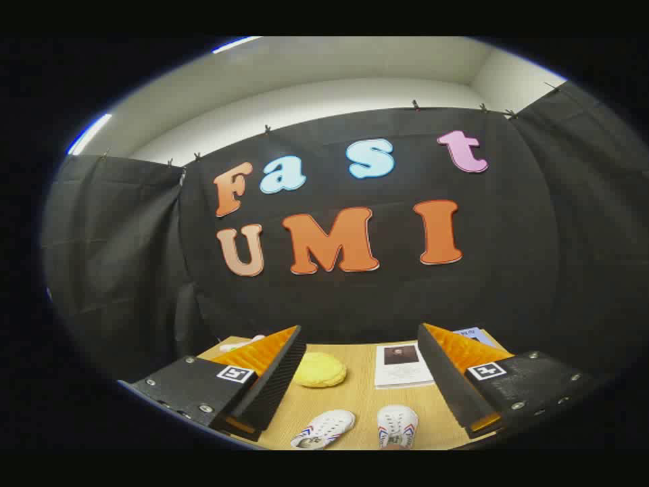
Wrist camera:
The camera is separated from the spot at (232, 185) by 100.2 cm.
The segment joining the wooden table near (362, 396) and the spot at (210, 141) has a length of 154.4 cm.
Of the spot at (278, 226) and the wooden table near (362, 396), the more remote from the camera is the spot at (278, 226).
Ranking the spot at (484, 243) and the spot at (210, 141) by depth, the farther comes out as the spot at (210, 141).
